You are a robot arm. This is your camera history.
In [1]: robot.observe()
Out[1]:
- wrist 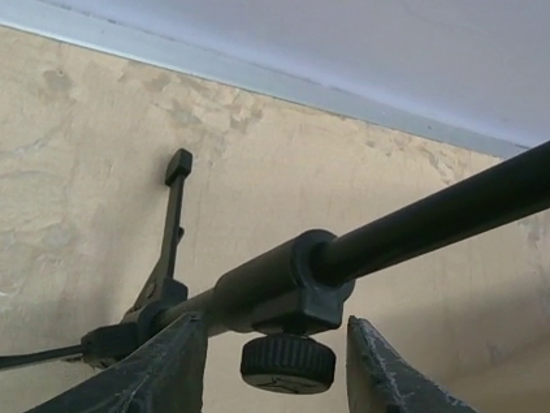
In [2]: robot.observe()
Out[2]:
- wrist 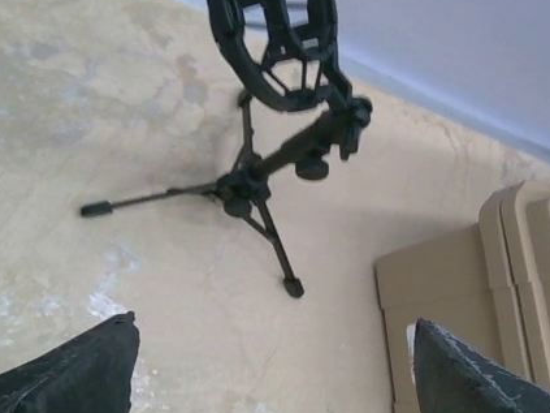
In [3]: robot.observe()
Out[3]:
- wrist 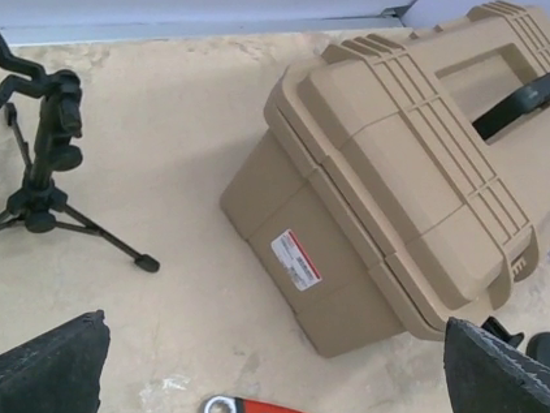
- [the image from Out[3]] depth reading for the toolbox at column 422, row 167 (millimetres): 423
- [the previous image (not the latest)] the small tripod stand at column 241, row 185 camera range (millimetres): 429
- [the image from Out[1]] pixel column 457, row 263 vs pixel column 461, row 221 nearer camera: pixel column 461, row 221
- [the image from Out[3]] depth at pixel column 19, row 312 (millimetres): 448
